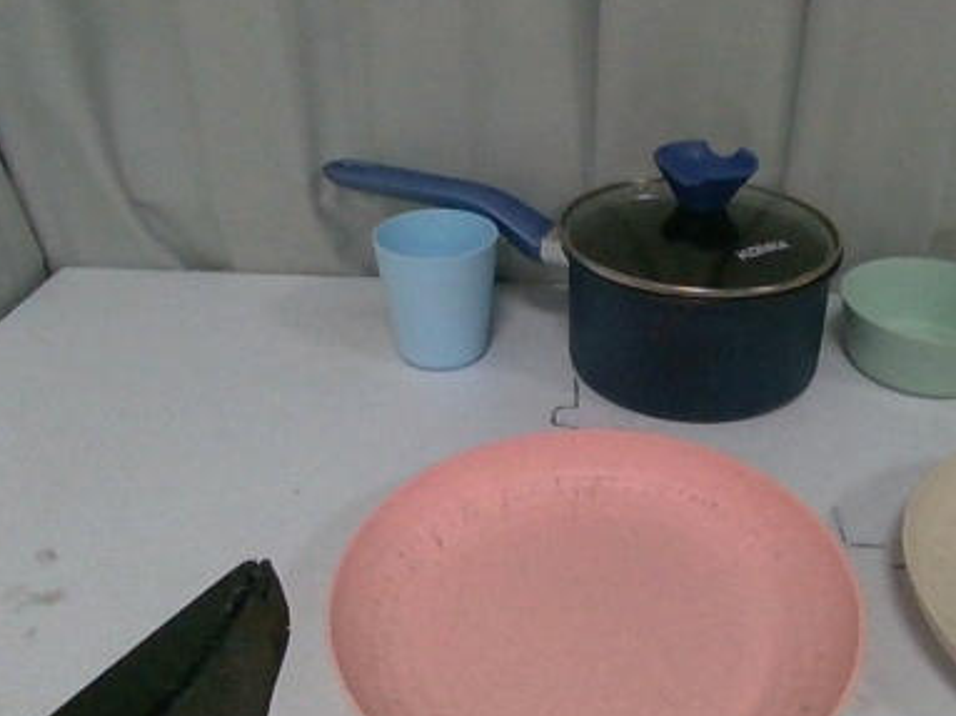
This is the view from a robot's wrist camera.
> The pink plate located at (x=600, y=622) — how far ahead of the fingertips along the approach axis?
Approximately 247 mm
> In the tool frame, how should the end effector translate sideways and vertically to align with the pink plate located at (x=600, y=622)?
Right 1 mm / down 252 mm
